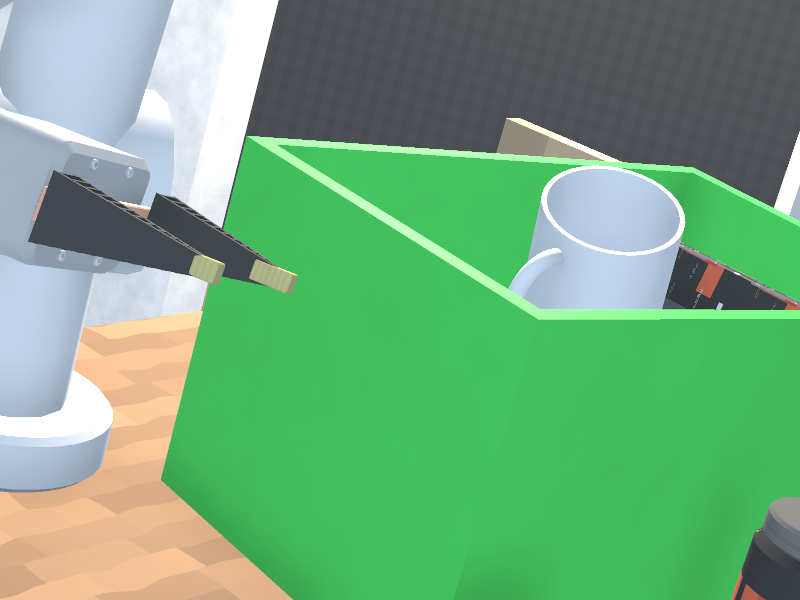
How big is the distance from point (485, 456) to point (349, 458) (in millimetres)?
107

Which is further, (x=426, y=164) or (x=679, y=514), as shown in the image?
(x=426, y=164)

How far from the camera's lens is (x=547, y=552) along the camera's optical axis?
3.391 feet

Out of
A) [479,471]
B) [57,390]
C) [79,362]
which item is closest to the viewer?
[479,471]

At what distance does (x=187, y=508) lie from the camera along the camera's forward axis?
3.864 ft

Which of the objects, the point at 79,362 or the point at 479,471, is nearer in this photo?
the point at 479,471

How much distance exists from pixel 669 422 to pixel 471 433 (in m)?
0.121

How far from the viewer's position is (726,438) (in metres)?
1.088

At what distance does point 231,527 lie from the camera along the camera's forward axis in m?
1.149

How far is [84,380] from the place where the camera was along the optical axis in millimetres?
1227

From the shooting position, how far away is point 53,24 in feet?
3.463

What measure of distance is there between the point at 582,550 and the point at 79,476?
11.99 inches

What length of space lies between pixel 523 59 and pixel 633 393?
11.257ft

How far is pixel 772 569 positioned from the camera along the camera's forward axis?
3.421 feet

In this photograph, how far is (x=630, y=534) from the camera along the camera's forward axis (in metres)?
1.070

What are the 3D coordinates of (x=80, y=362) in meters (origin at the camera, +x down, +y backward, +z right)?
(0.042, -1.347, -0.215)

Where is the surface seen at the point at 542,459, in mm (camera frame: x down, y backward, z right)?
(80, -1001, 71)
